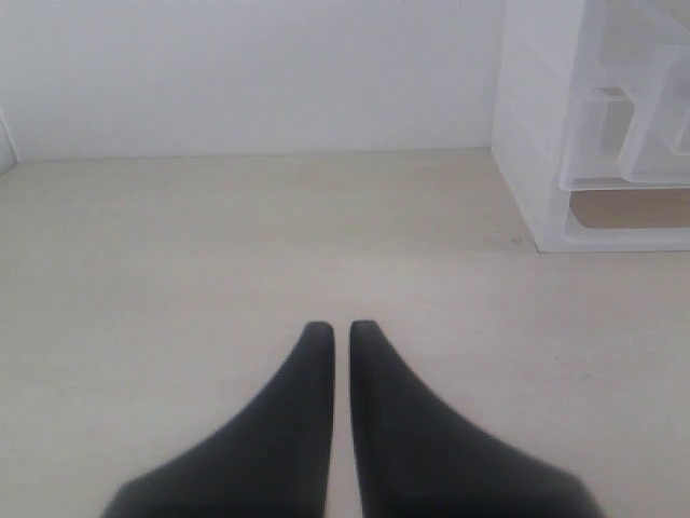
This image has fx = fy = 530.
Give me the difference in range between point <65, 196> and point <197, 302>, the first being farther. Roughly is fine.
6 in.
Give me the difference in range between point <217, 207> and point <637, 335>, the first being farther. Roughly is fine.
6 in.
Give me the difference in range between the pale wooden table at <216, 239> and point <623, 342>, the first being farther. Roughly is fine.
5 in.
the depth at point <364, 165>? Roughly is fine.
23 in.
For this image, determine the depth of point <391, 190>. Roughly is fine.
21 in.
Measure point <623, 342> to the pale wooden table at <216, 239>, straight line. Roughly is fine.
12 in.
